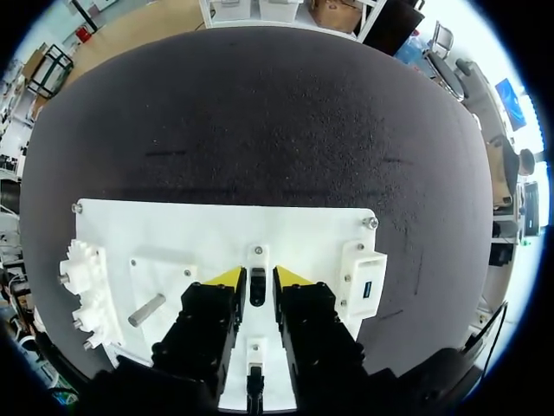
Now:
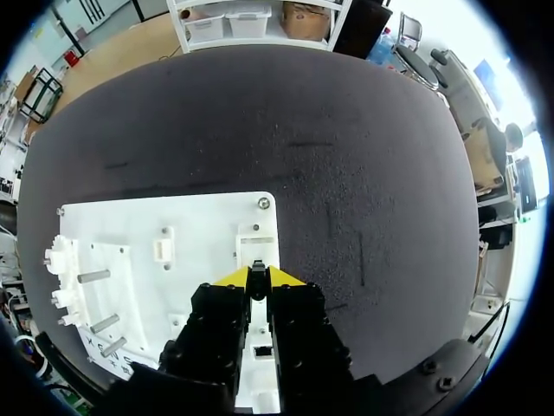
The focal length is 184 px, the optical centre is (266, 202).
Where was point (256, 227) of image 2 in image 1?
[360, 246]
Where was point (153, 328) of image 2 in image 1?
hidden
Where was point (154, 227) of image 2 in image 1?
[234, 246]
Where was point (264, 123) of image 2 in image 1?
[356, 130]
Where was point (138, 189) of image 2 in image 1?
[202, 192]
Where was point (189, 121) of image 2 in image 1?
[271, 111]
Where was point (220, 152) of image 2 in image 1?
[315, 157]
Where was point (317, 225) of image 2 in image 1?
[396, 241]
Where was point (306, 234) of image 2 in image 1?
[388, 250]
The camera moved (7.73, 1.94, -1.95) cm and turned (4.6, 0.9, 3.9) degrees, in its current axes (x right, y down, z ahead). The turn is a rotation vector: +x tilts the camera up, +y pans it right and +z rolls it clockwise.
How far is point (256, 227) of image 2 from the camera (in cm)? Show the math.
Same point in image 1: (360, 246)
Lens distortion: too large to triangulate
Estimated depth ≈ 14.3 cm
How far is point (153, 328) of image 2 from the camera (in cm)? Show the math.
Same point in image 1: hidden, so can't triangulate
Estimated depth ≈ 12.1 cm
